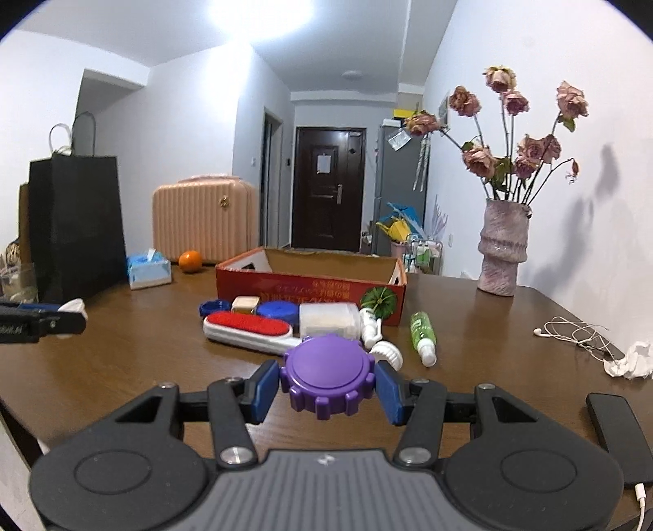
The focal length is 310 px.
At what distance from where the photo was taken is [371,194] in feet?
15.790

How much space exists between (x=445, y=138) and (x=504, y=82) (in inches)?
78.05

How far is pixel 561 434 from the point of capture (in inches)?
2.16

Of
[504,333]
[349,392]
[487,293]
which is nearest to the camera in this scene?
[349,392]

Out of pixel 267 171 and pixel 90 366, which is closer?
pixel 90 366

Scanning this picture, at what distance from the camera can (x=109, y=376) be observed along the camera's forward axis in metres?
0.290

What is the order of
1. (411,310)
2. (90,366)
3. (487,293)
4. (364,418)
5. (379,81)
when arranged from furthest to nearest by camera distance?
(379,81) → (487,293) → (411,310) → (90,366) → (364,418)

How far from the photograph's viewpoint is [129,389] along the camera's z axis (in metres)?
0.275

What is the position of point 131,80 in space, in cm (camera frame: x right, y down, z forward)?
(-231.9, -251.4, 235.1)

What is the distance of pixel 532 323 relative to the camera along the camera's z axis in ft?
1.720

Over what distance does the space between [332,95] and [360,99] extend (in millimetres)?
454

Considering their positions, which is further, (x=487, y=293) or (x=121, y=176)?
(x=121, y=176)

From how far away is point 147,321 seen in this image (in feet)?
1.474

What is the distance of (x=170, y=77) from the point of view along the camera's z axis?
2.536 metres

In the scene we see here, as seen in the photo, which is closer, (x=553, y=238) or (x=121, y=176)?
(x=553, y=238)

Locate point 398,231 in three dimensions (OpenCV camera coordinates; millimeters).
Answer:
(679, -593, 2823)

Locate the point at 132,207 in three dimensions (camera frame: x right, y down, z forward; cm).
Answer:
(-239.5, -105.5, 306.4)

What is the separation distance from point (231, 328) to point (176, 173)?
10.575 ft

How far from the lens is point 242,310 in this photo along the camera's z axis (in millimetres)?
454

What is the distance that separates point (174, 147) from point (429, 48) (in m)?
2.891

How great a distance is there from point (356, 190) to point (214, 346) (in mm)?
4811

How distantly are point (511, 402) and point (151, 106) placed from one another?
13.306 ft

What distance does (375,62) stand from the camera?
2929 mm
